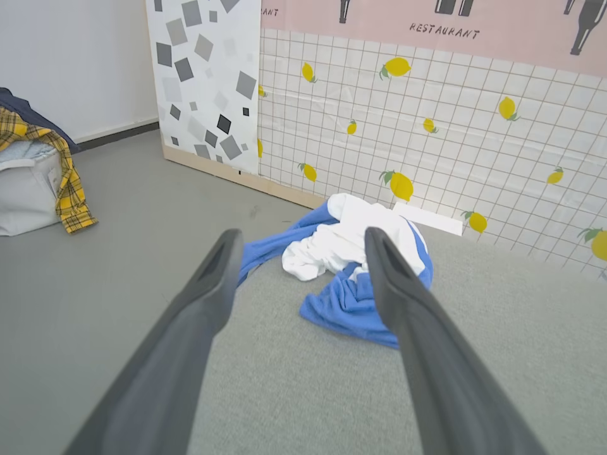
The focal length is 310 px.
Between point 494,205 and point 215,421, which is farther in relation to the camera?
point 494,205

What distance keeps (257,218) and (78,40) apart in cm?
111.6

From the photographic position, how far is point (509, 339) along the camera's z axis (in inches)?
13.93

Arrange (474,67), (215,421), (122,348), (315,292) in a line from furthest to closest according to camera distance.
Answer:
1. (474,67)
2. (122,348)
3. (315,292)
4. (215,421)

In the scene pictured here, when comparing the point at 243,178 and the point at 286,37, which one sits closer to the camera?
the point at 286,37

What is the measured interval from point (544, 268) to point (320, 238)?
0.354 meters

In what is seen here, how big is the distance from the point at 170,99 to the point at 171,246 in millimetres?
667

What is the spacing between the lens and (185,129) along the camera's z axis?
4.250 ft

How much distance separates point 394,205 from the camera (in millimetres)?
1058

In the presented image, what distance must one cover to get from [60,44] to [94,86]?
0.214 metres

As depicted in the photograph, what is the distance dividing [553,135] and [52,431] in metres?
1.307

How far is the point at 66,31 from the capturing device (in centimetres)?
118.2

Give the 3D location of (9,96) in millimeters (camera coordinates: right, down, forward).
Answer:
(-919, -410, 874)

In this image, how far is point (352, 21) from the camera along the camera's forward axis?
0.846m

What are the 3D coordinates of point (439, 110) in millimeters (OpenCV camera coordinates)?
(386, -334, 872)

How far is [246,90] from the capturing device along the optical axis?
108.3cm

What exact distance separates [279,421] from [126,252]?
2.868ft

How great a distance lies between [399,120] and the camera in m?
0.927

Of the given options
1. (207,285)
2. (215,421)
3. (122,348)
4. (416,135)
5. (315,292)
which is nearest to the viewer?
(207,285)

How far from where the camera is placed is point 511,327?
0.367 meters

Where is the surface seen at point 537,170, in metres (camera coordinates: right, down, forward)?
(0.640, -0.156, 0.845)

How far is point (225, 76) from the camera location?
1.089 m

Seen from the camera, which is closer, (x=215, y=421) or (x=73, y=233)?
(x=215, y=421)
